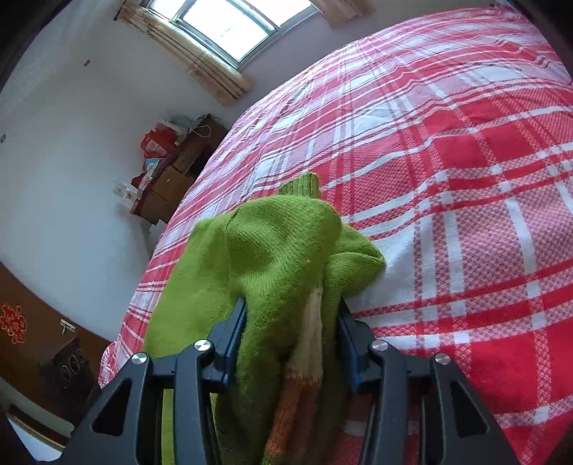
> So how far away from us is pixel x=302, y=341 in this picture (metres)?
0.079 m
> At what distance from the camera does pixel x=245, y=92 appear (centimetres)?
164.2 cm
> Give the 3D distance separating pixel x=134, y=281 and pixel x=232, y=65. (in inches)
87.2 in
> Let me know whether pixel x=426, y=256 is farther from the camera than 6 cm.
yes
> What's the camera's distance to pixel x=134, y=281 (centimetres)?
168.7 cm
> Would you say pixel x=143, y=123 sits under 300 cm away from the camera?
yes
